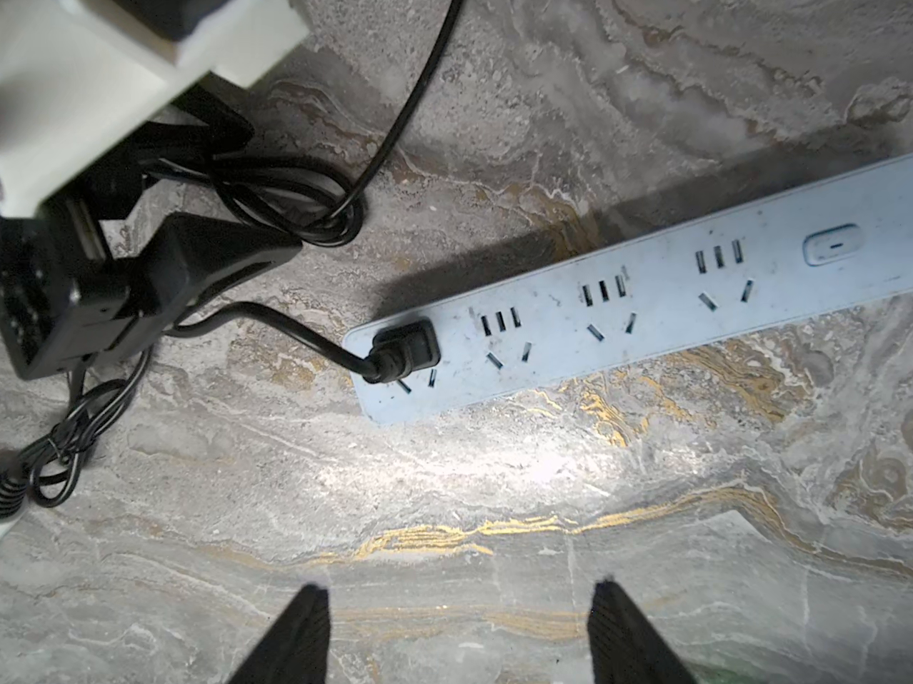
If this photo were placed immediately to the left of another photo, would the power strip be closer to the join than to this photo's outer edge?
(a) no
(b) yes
b
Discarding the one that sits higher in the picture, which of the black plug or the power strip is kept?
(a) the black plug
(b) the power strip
a
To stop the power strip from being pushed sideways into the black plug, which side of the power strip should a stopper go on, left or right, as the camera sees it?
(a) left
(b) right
a
